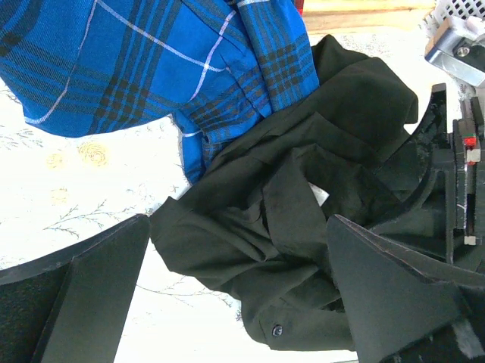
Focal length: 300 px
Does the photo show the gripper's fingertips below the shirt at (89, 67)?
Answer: Yes.
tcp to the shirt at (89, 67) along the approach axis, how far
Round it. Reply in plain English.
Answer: The axial distance from the jaws to the shirt at (89, 67) is 12 centimeters.
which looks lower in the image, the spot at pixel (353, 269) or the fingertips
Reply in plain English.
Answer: The spot at pixel (353, 269) is lower in the image.
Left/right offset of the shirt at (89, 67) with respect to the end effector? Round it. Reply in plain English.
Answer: The lateral shift required before the jaws line up with the shirt at (89, 67) is 11 centimeters left.
